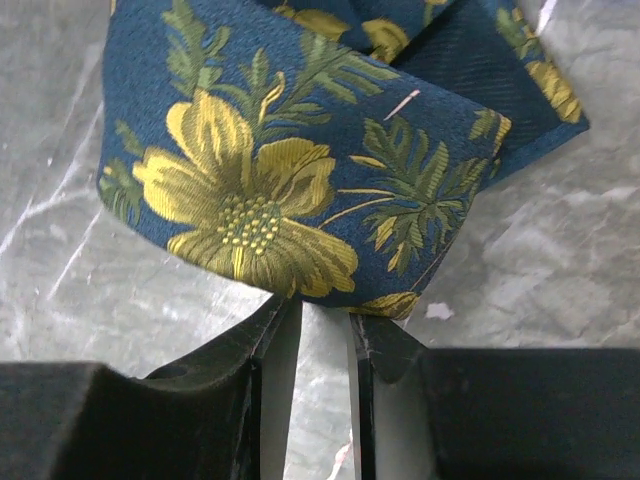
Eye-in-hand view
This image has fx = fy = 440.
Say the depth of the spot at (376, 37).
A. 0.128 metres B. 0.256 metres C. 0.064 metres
A
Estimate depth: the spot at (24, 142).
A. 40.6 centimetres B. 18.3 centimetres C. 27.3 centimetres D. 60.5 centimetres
B
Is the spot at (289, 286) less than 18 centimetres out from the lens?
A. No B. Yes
B
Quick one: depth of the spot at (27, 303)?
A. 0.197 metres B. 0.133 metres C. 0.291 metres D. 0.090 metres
A
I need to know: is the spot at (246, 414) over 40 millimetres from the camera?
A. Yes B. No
A
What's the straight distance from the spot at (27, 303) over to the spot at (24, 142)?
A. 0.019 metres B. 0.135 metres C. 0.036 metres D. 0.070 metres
D
